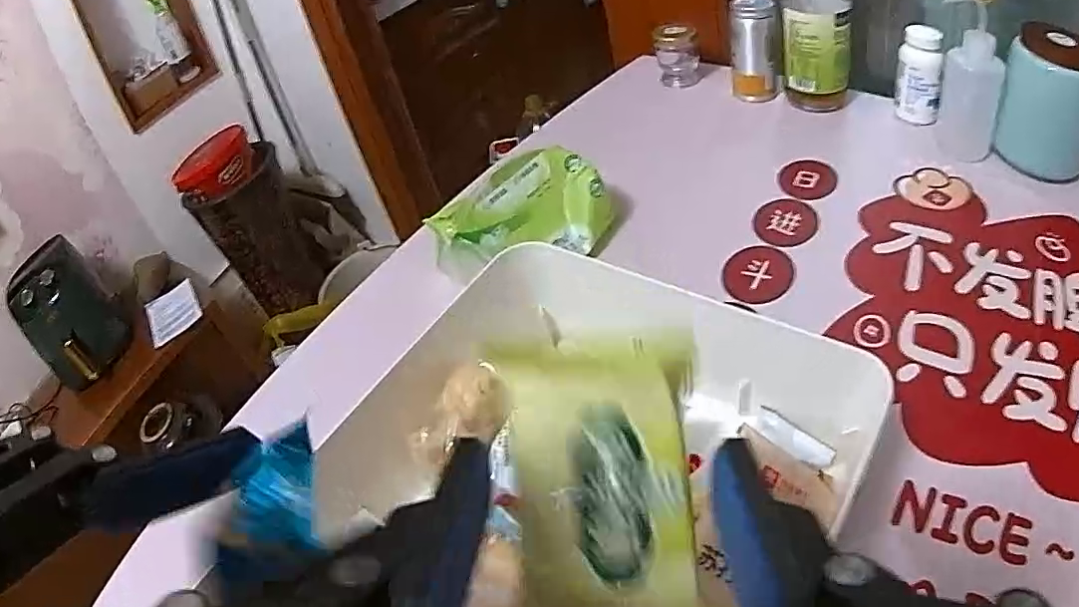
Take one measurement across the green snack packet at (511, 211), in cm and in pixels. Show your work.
True size: about 14.5 cm
Edge pixels: (428, 227), (607, 193)
Apparent size = sqrt((607 - 428)^2 + (227 - 193)^2) = 182 px
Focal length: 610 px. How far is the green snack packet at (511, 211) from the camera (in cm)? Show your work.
Distance = focal length * true size / apparent size = 610 * 14.5 / 182 = 48.6 cm
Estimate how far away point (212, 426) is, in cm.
104.5
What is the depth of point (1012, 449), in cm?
31.2
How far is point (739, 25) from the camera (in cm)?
59.1
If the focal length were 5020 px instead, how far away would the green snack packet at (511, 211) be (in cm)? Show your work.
Distance = focal length * true size / apparent size = 5020 * 14.5 / 182 = 399.9 cm
